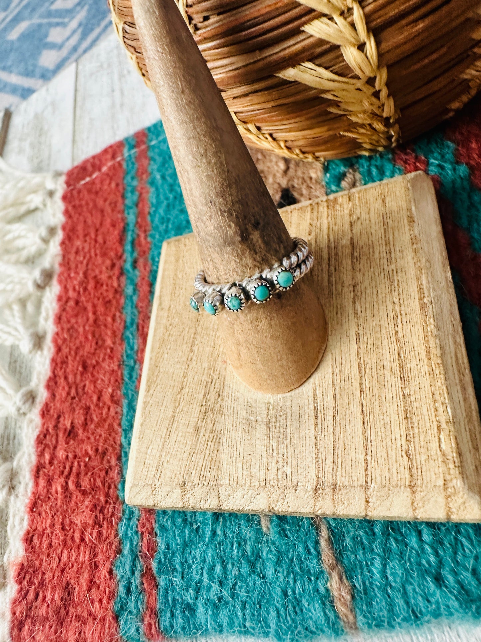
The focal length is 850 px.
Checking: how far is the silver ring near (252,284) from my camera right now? ~13.6 centimetres
